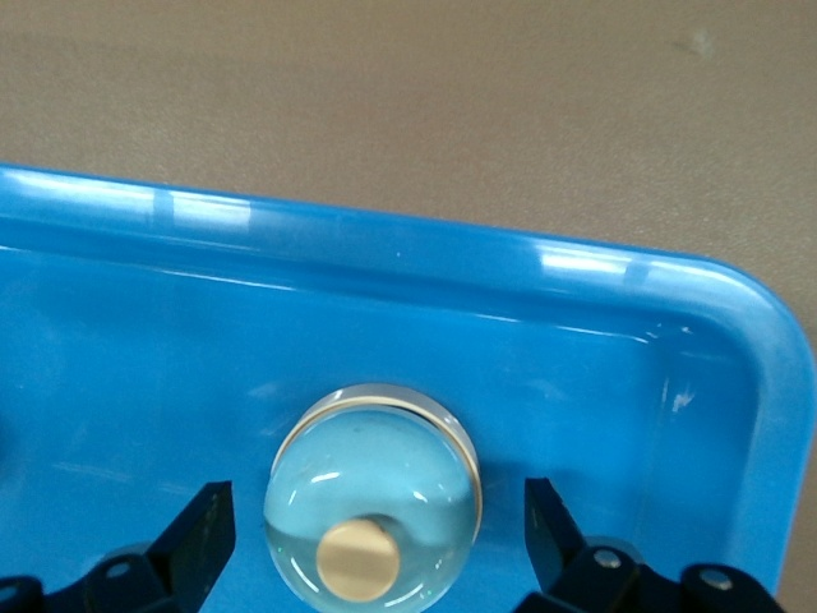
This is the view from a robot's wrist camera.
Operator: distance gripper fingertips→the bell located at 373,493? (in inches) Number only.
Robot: 1.7
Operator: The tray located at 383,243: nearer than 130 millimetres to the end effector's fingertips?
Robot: yep
